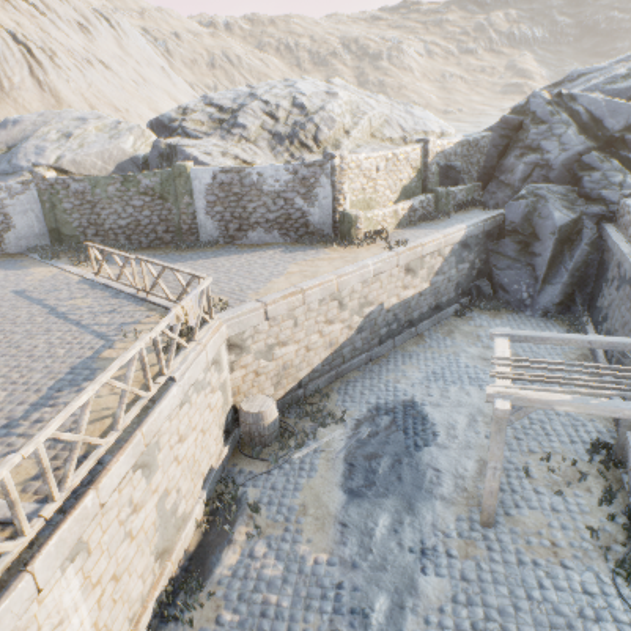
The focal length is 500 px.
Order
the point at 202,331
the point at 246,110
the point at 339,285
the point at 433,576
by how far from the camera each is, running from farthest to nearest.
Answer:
the point at 246,110
the point at 339,285
the point at 202,331
the point at 433,576

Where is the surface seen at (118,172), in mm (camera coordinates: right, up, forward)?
(-9246, 6642, 23372)

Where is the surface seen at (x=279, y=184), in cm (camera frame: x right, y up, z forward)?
(-145, 495, 1955)

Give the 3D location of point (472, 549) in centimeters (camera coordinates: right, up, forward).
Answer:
(300, -452, 965)

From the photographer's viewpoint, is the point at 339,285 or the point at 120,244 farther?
the point at 120,244

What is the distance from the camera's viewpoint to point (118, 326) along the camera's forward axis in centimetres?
1263

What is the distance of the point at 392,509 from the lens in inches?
423

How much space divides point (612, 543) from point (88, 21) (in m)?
88.1

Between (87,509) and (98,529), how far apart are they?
2.12ft

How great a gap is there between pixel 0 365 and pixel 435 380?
39.3ft

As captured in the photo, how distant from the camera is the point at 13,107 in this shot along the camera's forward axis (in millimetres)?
41647

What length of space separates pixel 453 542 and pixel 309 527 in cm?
288

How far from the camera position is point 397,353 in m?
17.9

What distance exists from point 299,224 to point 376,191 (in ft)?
12.1

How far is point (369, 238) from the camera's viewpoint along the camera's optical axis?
1915cm

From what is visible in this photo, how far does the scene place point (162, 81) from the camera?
7730 centimetres

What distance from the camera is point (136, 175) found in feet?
66.1

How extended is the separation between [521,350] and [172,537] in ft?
43.2

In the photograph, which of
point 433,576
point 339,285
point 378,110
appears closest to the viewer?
point 433,576

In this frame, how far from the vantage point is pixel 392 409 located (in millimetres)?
14443

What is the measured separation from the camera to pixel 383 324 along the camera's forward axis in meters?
17.7

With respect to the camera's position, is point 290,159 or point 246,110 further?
point 246,110

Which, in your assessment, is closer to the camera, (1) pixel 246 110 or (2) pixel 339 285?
(2) pixel 339 285
